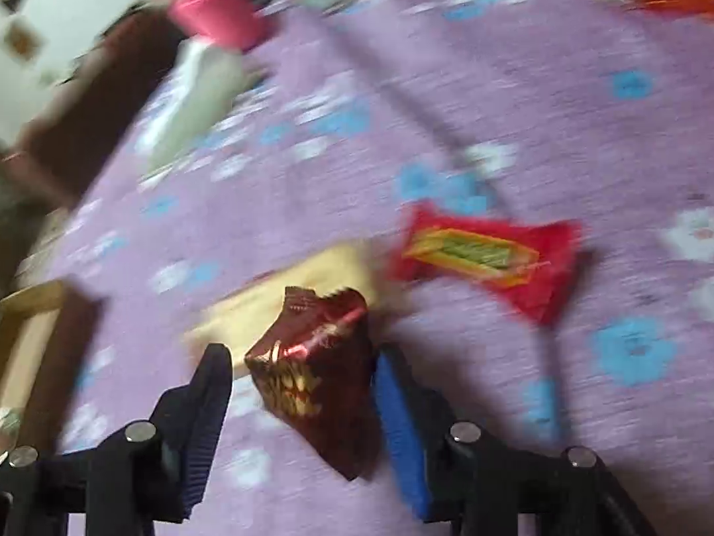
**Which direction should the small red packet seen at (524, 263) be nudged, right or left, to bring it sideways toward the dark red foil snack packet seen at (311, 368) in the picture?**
Left

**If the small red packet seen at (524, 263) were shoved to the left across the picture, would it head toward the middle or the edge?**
The middle

